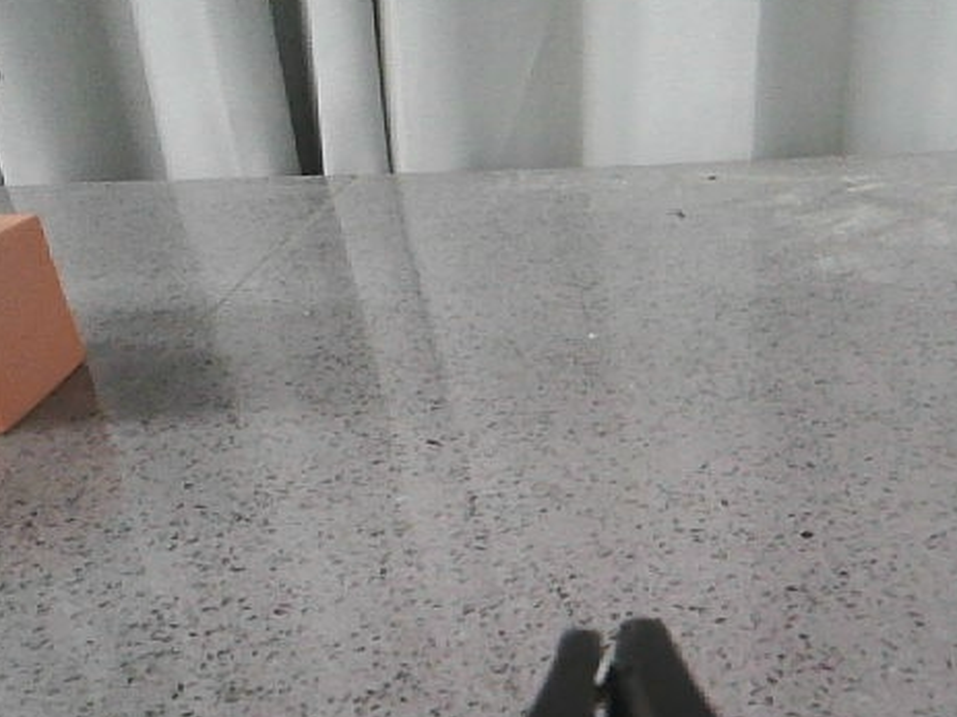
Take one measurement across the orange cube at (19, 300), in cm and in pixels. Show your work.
True size: about 7.2 cm
Endpoints: (19, 215), (19, 418)
Size in the image = 418 - 215 = 203 px
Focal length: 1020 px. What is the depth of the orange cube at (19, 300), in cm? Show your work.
Distance = focal length * true size / size in the image = 1020 * 7.2 / 203 = 36.2 cm
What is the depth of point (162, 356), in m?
0.408
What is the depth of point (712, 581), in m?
0.260
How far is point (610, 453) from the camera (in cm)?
32.1
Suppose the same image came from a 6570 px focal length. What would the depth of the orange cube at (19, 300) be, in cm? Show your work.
Distance = focal length * true size / size in the image = 6570 * 7.2 / 203 = 233.0 cm
